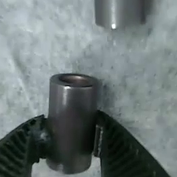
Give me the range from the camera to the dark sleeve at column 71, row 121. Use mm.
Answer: Roughly 116 millimeters.
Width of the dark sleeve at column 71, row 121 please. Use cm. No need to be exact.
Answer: About 2 centimeters.
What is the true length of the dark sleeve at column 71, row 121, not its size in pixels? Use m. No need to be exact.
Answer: It measures roughly 0.04 meters.
